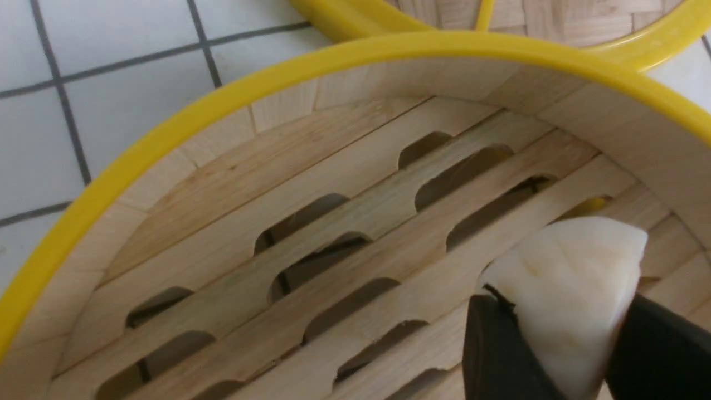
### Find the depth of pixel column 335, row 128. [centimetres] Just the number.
15.3

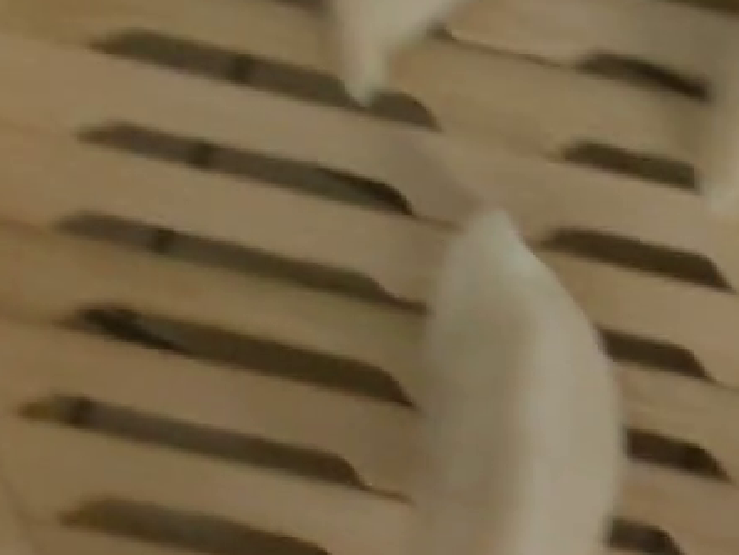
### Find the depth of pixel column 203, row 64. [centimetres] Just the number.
25.1

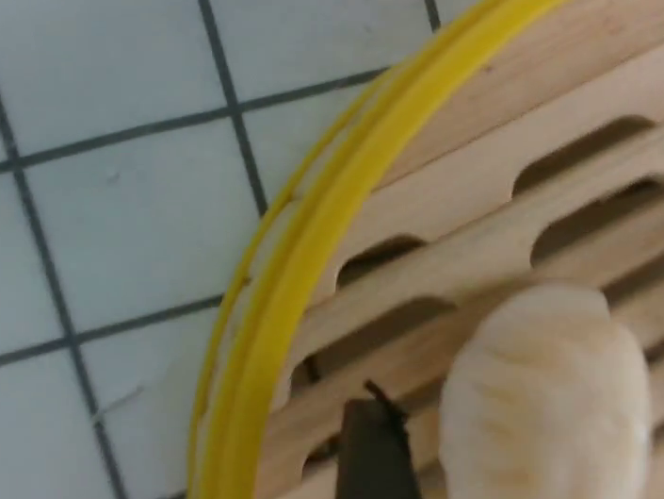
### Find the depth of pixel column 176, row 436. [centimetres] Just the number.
18.4

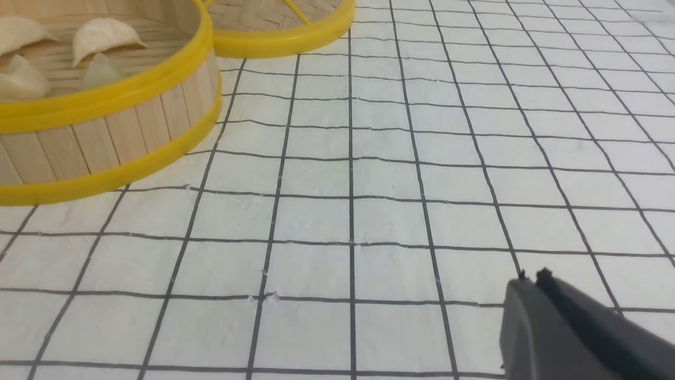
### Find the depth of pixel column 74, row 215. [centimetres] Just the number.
28.7

